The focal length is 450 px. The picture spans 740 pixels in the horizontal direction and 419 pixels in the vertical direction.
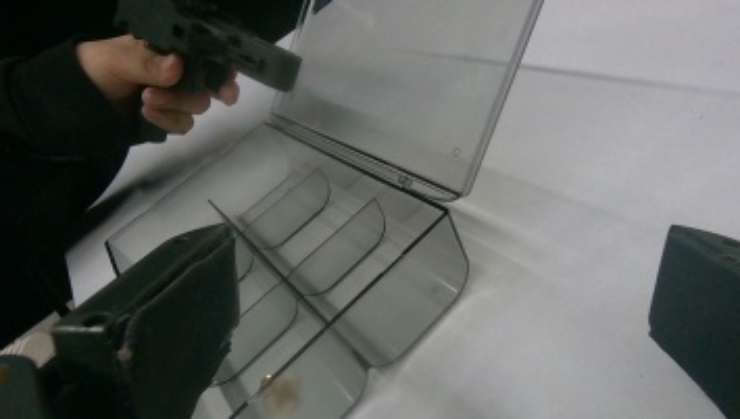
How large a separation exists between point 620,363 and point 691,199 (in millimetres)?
82

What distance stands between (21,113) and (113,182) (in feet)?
0.461

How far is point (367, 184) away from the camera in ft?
0.722

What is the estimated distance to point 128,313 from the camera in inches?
2.35

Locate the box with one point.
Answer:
[301,272]

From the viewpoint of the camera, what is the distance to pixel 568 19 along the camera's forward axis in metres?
0.326

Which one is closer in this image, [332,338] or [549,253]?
[332,338]

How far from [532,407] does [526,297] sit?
0.045 meters

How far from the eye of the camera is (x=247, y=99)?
490 mm

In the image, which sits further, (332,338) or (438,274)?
(438,274)

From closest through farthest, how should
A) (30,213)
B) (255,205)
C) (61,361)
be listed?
(61,361), (255,205), (30,213)

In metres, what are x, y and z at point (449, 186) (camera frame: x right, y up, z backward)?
(0.032, 0.009, -0.180)

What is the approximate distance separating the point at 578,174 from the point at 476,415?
126mm

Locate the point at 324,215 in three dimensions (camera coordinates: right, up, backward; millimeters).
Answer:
(-27, -4, -276)

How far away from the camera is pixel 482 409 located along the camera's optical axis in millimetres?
157

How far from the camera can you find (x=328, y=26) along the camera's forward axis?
0.907 feet

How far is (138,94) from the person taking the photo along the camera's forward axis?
35.7cm

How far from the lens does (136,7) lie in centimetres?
29.6
